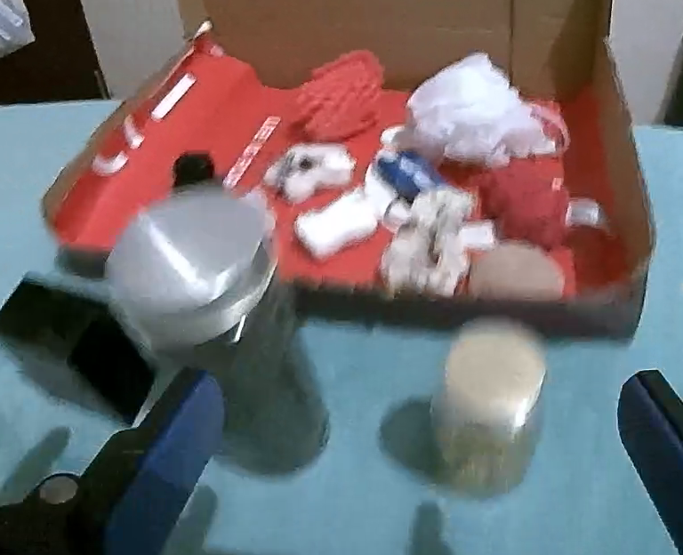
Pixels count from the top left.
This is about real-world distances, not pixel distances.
Question: how far away is pixel <18, 324> from pixel <561, 235>
Tell me briefly.
Answer: approx 0.300m

Question: What's the distance to pixel <202, 104> from the camera position? Tell me briefly.
Answer: Somewhere near 0.446m.

Question: Report the point-to-point distance between pixel <163, 249> and pixel <202, 104>. Tell me briefly.
Answer: Around 0.313m.

Question: Depth of pixel <174, 326> from the viewer? Tell me briefly.
Answer: Looks like 0.161m.

Question: Nearer to camera: pixel <18, 324>, or pixel <163, 249>? Tell me briefly.
Answer: Should be pixel <163, 249>.

